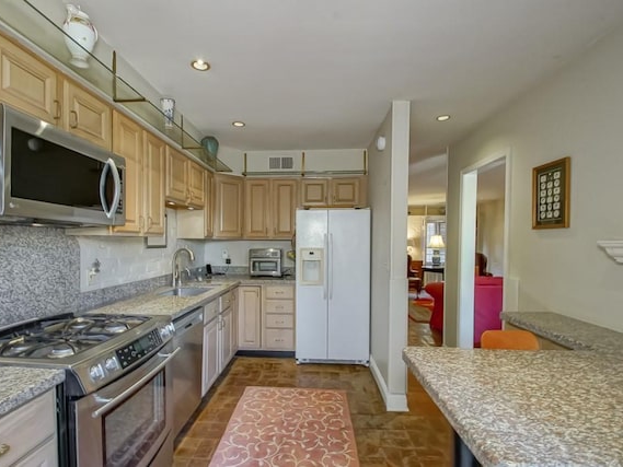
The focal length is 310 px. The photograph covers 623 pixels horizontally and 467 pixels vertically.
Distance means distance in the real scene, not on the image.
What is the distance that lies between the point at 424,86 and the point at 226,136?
7.14 feet

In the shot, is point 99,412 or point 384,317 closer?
point 99,412

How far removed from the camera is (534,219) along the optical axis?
2392mm

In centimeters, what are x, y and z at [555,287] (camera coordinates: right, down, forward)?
(162, 36, 217)

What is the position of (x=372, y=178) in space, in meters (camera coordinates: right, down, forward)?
(0.70, -0.63, 3.67)

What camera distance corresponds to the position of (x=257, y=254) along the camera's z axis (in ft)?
13.4

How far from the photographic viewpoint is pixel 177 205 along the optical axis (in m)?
2.98

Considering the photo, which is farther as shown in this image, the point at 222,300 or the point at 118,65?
the point at 222,300

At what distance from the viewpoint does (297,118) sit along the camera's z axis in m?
3.01

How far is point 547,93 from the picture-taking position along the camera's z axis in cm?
227

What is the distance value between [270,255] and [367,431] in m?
2.31

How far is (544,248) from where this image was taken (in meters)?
2.30

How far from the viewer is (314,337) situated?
3519mm

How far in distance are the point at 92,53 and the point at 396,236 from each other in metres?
2.33

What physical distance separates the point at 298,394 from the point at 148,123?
252 cm

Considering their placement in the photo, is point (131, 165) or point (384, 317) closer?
point (131, 165)

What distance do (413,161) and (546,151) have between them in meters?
2.51

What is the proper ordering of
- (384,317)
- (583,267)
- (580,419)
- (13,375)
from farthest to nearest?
(384,317) → (583,267) → (13,375) → (580,419)

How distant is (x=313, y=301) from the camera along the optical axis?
11.5 ft

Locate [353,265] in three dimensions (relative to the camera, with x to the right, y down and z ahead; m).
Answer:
(0.45, 0.35, 3.47)

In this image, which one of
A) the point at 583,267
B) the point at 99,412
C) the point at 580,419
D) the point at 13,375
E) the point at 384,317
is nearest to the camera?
the point at 580,419

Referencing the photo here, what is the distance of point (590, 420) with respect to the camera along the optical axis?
806 mm

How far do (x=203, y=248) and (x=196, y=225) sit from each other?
754 millimetres
